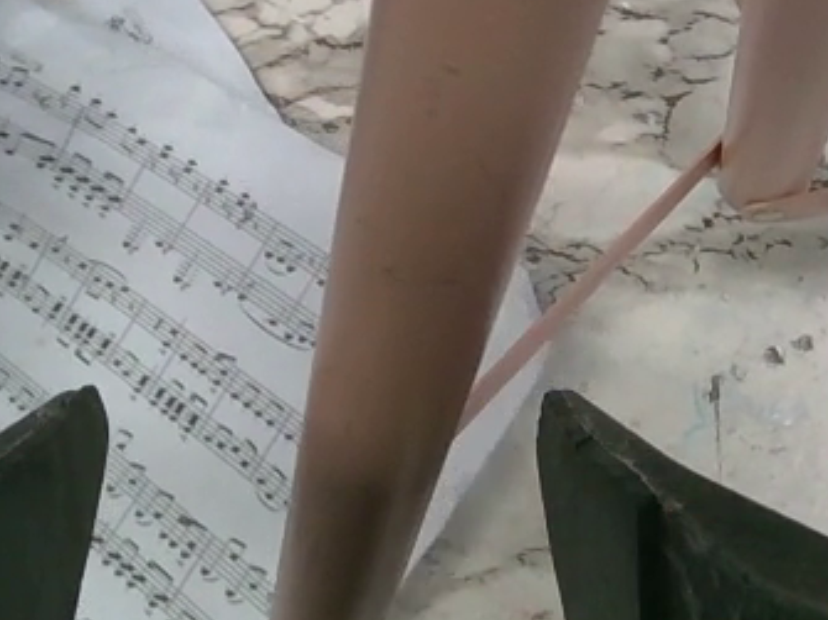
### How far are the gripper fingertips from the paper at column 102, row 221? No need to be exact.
Estimated at 17 centimeters.

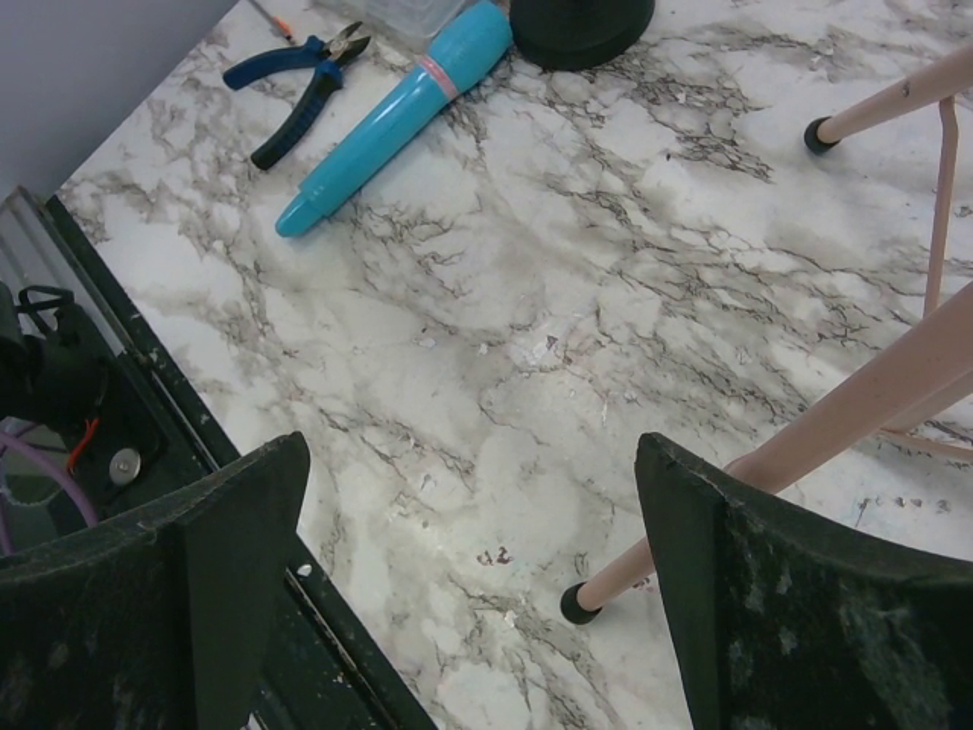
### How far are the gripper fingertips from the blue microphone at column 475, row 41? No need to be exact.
Estimated at 39 centimeters.

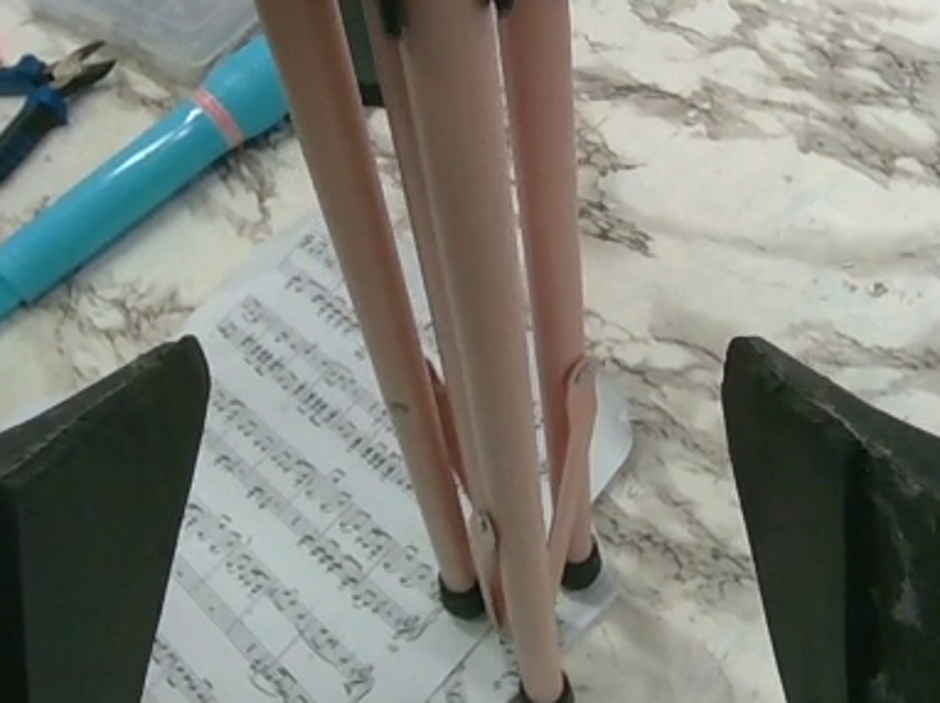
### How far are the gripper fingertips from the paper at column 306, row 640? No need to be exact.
Estimated at 27 centimeters.

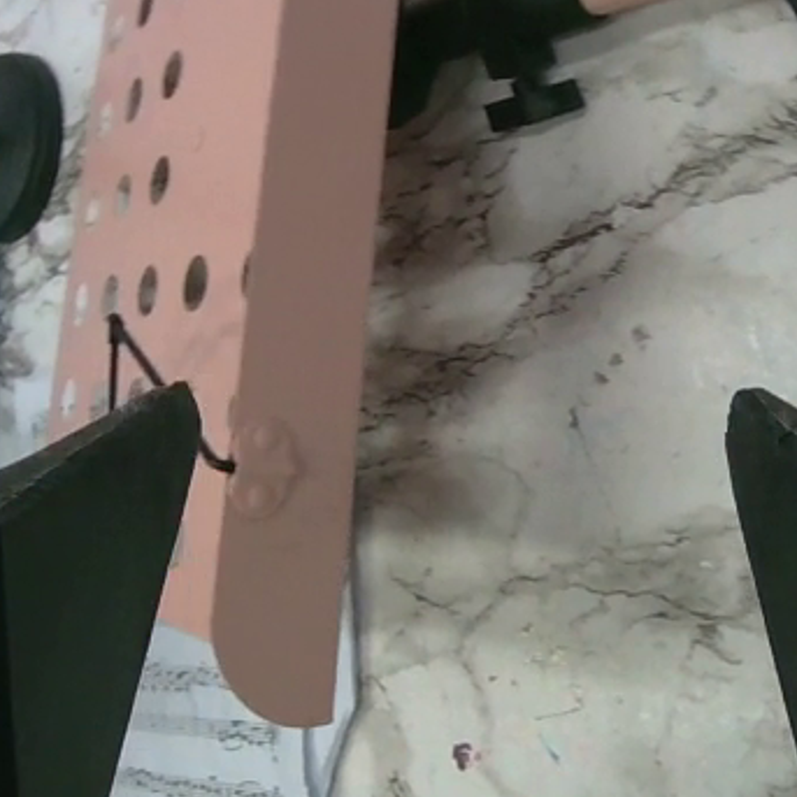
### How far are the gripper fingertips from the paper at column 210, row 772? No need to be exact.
Estimated at 31 centimeters.

